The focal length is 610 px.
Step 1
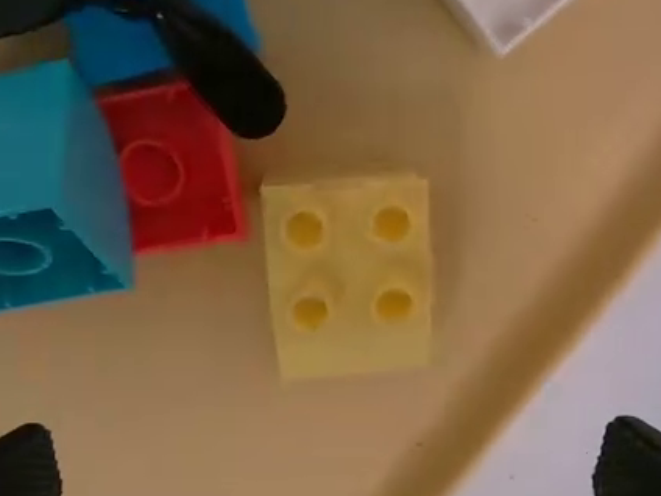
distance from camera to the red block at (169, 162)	12.2 centimeters.
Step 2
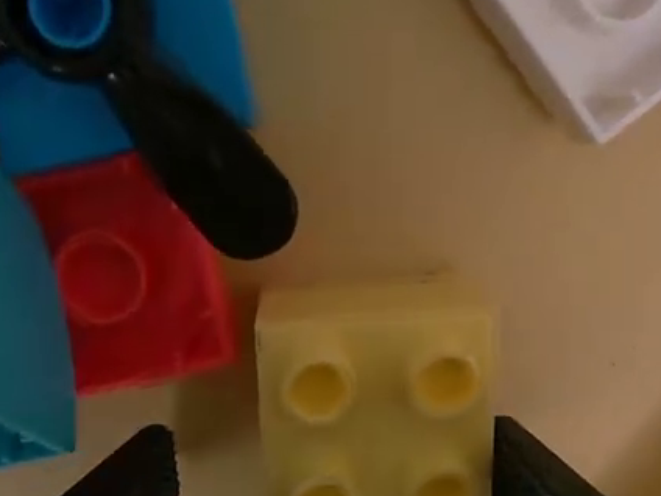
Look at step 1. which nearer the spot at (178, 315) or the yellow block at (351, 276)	The yellow block at (351, 276).
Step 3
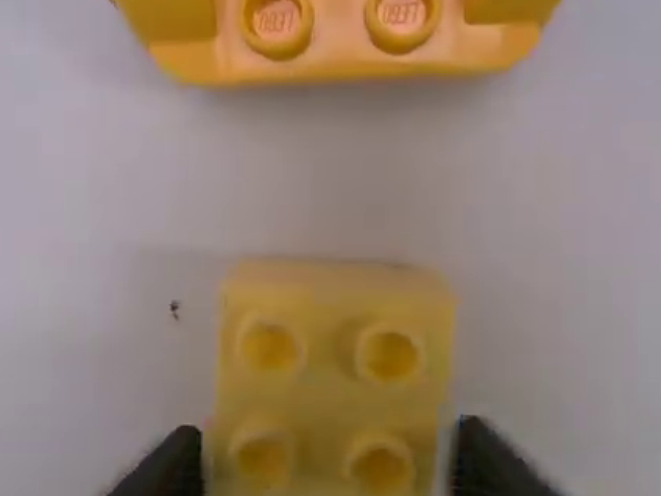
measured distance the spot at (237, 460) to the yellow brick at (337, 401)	1.6 centimeters.
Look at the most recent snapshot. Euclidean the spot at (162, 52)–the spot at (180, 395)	5.9 centimeters.
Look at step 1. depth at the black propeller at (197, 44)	10.3 centimeters.
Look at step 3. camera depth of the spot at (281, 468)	8.5 centimeters.
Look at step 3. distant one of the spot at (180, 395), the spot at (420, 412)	The spot at (180, 395).
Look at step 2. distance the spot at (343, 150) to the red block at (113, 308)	4.2 centimeters.
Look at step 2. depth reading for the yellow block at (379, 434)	8.4 centimeters.
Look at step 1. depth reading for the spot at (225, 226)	12.6 centimeters.
